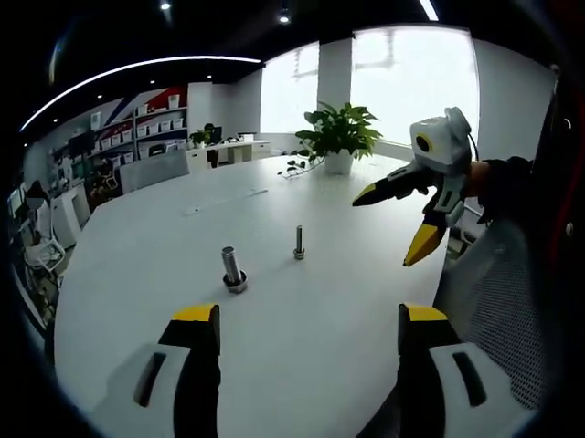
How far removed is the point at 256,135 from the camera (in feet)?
12.73

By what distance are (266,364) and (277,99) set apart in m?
4.06

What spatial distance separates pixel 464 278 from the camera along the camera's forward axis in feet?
0.74

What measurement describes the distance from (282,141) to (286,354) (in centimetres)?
375.4

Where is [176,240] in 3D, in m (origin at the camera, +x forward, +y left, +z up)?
(0.360, 0.283, -0.039)

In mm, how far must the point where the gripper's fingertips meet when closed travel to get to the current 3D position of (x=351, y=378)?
116

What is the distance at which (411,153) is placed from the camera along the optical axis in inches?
78.17

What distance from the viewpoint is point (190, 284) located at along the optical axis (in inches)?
10.06

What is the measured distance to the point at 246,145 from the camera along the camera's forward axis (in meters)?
3.08

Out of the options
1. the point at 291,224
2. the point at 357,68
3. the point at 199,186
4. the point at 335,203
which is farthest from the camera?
the point at 357,68

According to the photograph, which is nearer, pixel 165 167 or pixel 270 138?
pixel 165 167

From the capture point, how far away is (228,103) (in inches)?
161.36

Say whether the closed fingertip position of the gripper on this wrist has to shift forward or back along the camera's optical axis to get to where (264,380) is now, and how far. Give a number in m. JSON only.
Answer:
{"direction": "forward", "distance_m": 0.028}

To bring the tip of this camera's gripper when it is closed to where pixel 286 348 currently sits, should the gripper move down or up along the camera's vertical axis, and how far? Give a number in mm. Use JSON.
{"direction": "down", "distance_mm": 81}

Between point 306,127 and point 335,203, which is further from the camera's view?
point 306,127

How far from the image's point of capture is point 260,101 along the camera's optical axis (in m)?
3.53

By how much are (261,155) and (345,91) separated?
1.81 meters

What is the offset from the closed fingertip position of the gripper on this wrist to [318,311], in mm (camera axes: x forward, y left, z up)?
(116, -14, -57)

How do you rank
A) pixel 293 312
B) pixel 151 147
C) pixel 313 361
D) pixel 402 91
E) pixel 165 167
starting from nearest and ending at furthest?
pixel 313 361
pixel 293 312
pixel 165 167
pixel 402 91
pixel 151 147

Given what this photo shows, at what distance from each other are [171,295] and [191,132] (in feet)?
15.66

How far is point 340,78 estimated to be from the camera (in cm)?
228.4

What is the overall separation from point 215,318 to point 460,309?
297 mm

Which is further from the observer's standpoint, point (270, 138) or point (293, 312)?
point (270, 138)

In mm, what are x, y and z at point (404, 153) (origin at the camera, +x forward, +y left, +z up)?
(2043, -1221, 848)

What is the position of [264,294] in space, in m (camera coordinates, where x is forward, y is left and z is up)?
(0.255, 0.056, -0.100)

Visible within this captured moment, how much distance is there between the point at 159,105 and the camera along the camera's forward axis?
2.79 metres

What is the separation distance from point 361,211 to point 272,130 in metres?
3.67
